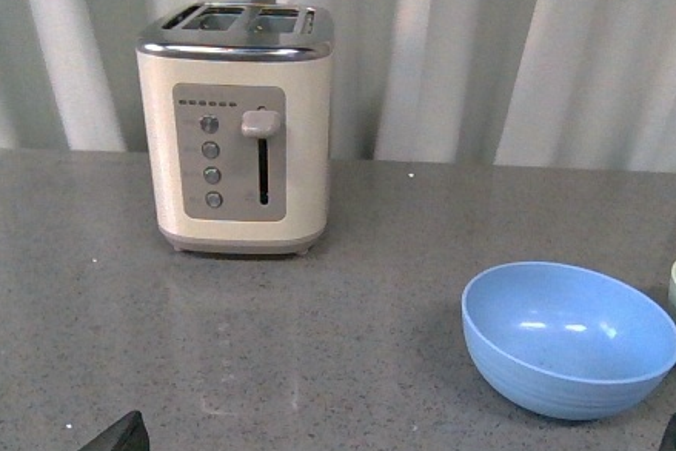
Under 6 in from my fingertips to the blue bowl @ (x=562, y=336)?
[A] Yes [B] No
B
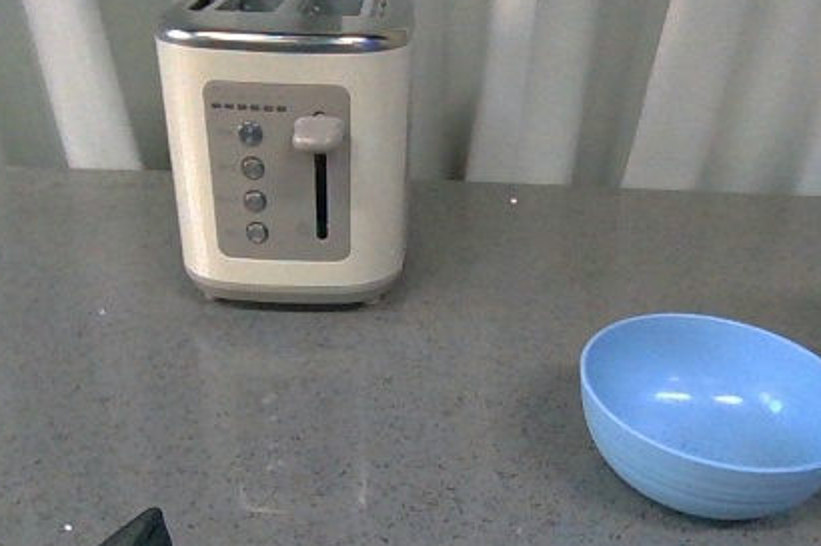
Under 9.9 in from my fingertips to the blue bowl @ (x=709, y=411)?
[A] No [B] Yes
A
